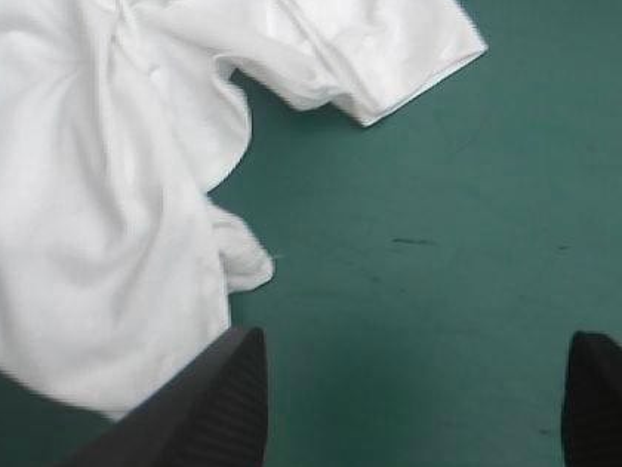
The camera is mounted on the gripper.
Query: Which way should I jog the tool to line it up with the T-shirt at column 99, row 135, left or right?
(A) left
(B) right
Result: A
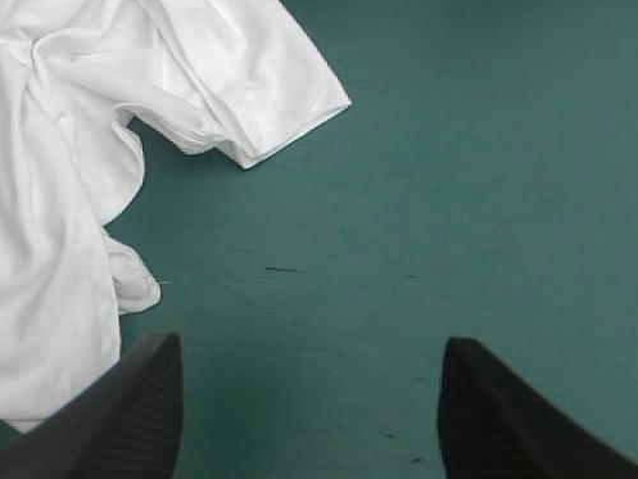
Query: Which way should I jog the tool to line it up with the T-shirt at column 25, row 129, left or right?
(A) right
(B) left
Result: B
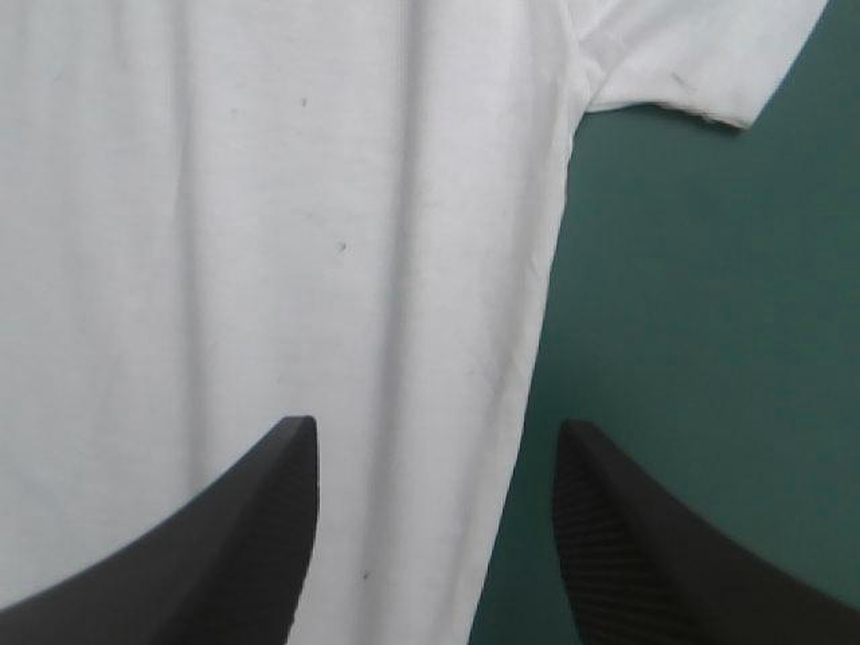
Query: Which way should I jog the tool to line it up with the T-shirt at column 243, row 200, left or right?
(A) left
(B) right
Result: A
